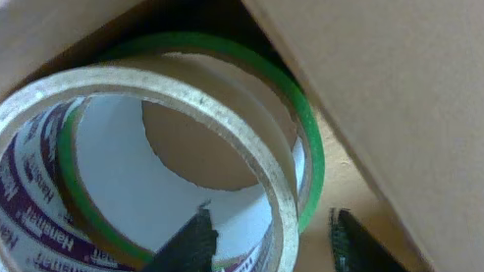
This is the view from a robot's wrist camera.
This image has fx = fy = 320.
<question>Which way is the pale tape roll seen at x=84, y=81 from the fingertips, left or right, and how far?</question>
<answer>4.5 cm to the left, roughly.</answer>
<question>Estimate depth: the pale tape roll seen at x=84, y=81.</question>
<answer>About 7.5 cm.</answer>
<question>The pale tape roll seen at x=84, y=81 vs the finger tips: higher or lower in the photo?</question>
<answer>The pale tape roll seen at x=84, y=81 is higher in the photo.</answer>
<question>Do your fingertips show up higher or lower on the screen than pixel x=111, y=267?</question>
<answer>In the photo, the fingertips appear higher than pixel x=111, y=267.</answer>
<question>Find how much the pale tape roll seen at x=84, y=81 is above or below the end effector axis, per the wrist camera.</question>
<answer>Target offset 4.6 cm up.</answer>
